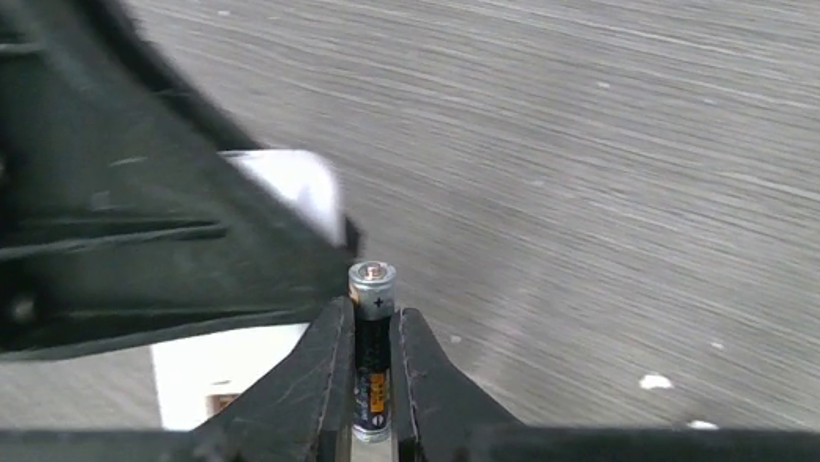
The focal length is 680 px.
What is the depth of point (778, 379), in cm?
24.9
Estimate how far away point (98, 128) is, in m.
0.137
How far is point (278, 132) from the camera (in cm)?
36.3
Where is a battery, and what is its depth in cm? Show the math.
Position in the image: (371, 272)
Opposite edges: (372, 261), (372, 442)
Apparent size = 442 - 261 = 181 px
Real size ≈ 3.8 cm
Depth = focal length * real size / apparent size = 680 * 3.8 / 181 = 14.3 cm
